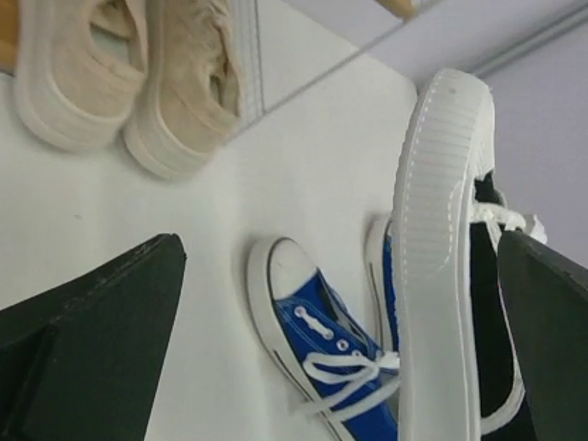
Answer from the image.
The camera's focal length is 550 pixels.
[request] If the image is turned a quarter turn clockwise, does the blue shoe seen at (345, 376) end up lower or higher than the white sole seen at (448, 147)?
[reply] Higher
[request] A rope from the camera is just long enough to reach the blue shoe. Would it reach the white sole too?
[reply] Yes
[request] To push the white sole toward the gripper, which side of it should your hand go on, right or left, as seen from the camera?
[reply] Right
